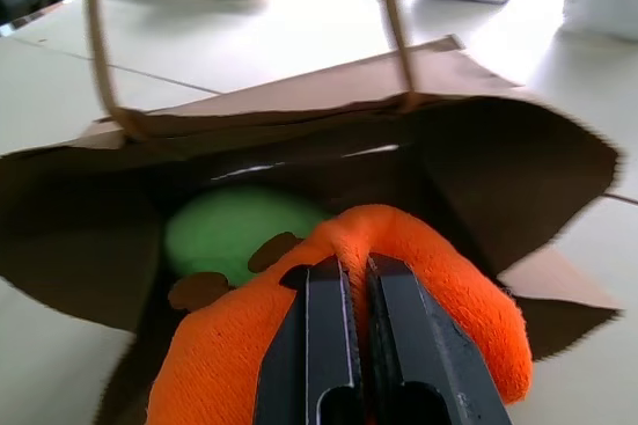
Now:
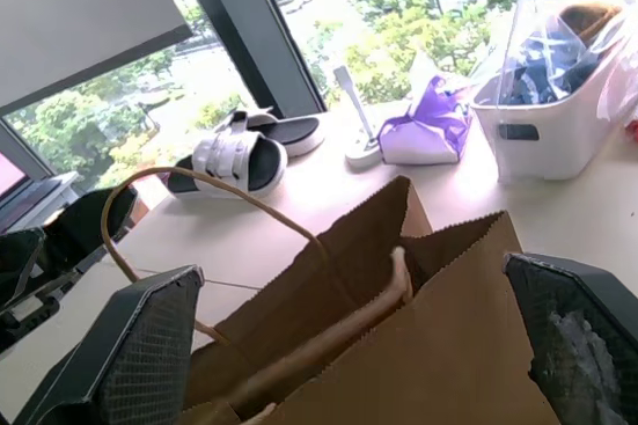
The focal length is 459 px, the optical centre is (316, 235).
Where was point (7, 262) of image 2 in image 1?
out of view
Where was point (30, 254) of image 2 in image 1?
out of view
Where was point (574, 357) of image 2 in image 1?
on the gripper
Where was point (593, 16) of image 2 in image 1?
out of view
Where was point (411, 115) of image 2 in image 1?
out of view
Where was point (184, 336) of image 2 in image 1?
on the gripper
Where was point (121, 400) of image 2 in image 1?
on the gripper
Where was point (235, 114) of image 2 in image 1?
out of view
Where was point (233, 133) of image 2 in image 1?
out of view
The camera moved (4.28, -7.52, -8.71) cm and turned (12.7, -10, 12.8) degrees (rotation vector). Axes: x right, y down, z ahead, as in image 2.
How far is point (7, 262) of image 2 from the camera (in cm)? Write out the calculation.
Same point in image 1: out of view, so can't triangulate
Depth ≈ 21.5 cm
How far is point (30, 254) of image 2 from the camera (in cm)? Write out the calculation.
Same point in image 1: out of view, so can't triangulate
Depth ≈ 22.0 cm
